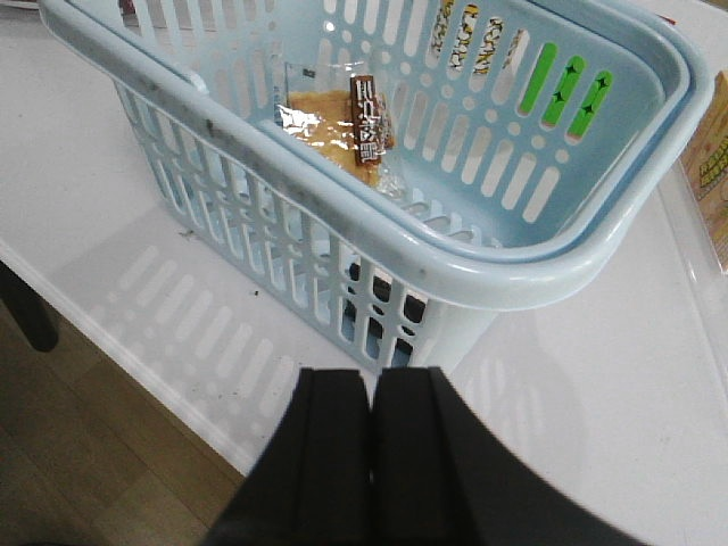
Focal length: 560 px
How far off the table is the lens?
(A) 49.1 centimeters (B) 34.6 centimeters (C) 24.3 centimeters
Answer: B
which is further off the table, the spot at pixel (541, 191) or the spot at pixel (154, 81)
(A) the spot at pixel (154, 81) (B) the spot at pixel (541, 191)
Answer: A
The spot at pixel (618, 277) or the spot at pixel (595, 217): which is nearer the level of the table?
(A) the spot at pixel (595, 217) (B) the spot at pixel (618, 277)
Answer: B
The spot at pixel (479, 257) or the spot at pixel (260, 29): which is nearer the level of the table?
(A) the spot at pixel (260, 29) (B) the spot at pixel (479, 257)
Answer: A
